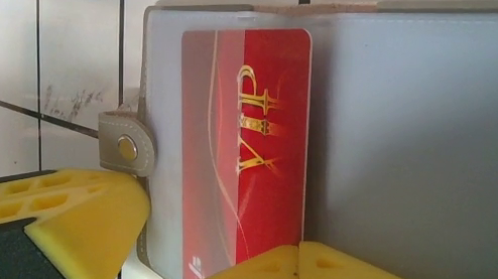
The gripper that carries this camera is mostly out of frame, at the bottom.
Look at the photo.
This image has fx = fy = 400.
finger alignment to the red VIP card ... left 0.5 in, then up 1.5 in
